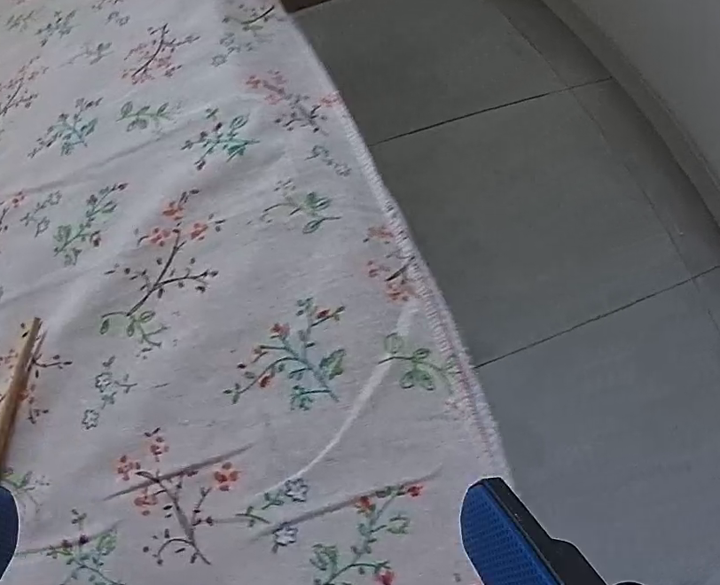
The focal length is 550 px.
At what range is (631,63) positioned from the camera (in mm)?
576

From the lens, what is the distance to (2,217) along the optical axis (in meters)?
0.274

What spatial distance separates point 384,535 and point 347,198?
14.9 cm

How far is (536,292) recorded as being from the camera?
1.857ft

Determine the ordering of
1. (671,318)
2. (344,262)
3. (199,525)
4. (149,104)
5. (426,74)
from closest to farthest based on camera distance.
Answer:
(199,525)
(344,262)
(149,104)
(671,318)
(426,74)

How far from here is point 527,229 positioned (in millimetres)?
596

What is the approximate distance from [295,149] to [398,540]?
186 mm

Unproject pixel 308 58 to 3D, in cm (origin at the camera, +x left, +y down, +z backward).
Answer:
(2.7, -14.7, -32.3)

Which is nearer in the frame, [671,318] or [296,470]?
[296,470]

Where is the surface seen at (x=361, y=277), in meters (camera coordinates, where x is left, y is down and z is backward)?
(-0.001, -0.006, -0.233)

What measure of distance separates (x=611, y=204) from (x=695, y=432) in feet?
0.893

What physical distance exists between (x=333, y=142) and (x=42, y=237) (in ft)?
0.549

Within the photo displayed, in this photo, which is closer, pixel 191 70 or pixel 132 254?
pixel 132 254

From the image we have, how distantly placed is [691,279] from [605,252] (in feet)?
0.380

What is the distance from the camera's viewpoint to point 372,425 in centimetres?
20.5

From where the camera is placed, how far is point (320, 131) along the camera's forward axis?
280 mm

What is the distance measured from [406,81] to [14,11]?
1.598ft

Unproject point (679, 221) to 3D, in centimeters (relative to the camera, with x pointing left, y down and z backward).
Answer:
(-39.6, -9.1, -58.5)

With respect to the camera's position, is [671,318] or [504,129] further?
[504,129]

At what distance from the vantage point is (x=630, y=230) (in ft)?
1.918

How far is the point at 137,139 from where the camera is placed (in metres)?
0.283

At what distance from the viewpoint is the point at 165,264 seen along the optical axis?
247 millimetres

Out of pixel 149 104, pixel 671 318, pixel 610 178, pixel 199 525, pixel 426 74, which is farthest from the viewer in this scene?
pixel 426 74
